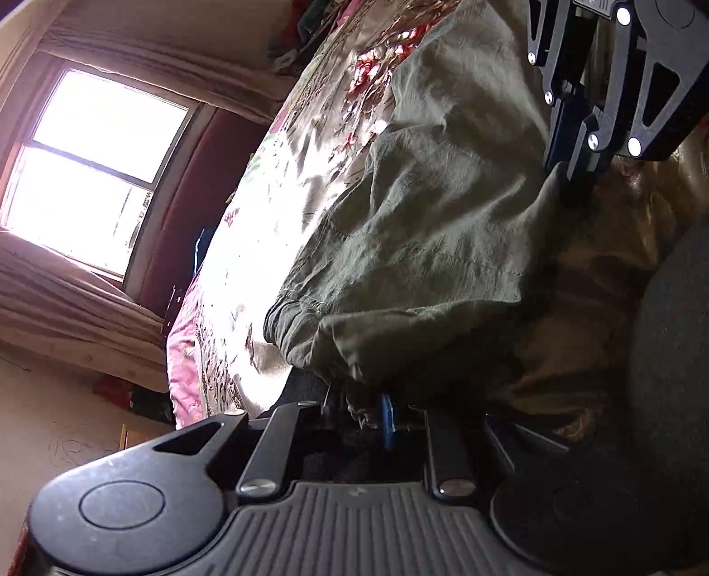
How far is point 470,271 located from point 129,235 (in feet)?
8.605

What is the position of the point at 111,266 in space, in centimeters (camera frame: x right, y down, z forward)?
(-182.0, -19.2, 205.9)

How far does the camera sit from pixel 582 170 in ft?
0.384

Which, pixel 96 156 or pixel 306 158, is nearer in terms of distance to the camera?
pixel 306 158

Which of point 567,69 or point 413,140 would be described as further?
point 413,140

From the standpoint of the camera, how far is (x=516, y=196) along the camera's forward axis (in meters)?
0.147

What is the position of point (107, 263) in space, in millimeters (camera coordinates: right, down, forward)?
(-1845, -213, 2040)

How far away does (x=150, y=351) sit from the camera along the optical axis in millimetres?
1880

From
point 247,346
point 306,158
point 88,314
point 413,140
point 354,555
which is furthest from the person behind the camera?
point 88,314

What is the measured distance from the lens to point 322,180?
0.429m

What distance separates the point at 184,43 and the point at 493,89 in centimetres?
241.0

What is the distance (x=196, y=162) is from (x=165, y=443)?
7.400 feet

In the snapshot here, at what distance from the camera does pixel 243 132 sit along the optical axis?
6.399 ft

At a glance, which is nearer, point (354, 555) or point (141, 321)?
point (354, 555)

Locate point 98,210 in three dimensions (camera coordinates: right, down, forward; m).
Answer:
(-1.883, -0.603, 1.916)

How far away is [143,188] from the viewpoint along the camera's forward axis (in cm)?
199.8

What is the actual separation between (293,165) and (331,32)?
3.214 ft

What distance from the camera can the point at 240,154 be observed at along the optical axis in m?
1.983

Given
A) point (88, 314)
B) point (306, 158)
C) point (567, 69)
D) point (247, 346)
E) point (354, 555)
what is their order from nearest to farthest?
1. point (354, 555)
2. point (567, 69)
3. point (247, 346)
4. point (306, 158)
5. point (88, 314)

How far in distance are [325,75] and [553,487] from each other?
85.9 cm

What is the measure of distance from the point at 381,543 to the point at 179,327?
1.263 meters

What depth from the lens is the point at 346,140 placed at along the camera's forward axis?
425 millimetres

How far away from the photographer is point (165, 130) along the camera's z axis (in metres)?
1.982
